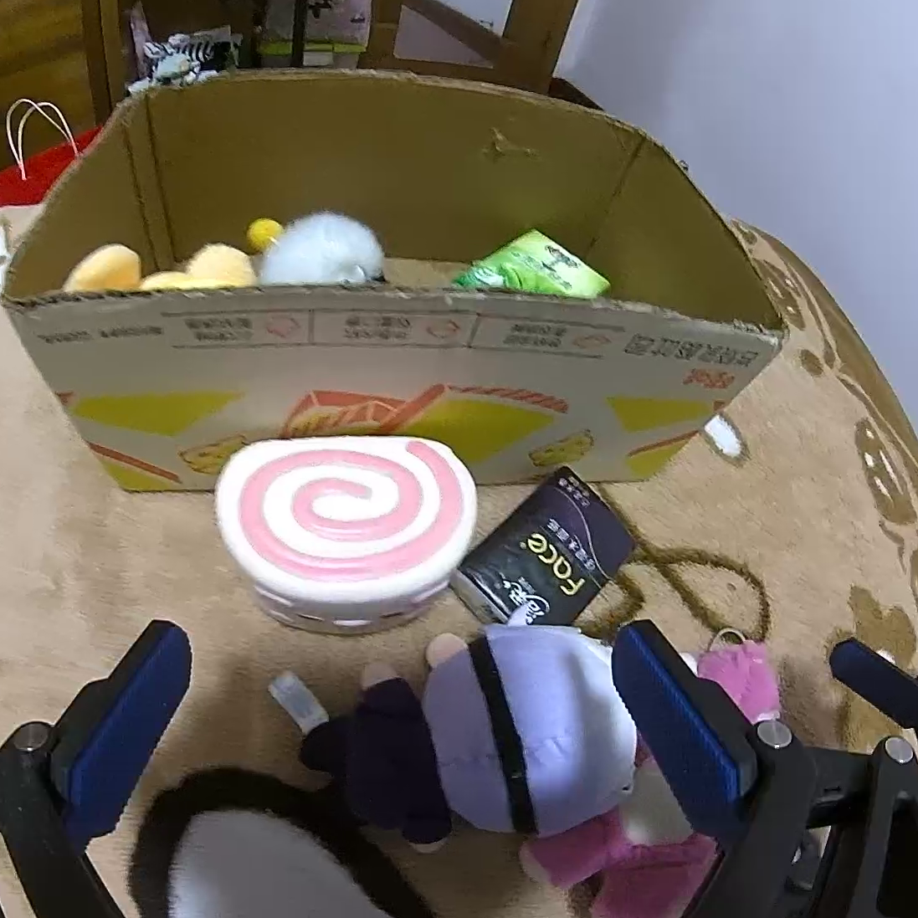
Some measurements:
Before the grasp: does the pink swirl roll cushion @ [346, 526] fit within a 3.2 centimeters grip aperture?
No
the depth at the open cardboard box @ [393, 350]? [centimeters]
Approximately 13.0 centimeters.
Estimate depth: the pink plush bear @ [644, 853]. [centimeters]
Estimated at 12.5 centimeters.
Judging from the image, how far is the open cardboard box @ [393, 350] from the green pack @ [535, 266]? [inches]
5.6 inches
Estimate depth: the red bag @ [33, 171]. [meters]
I'd estimate 0.525 meters.
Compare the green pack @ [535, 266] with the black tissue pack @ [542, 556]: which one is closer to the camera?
Going with the black tissue pack.
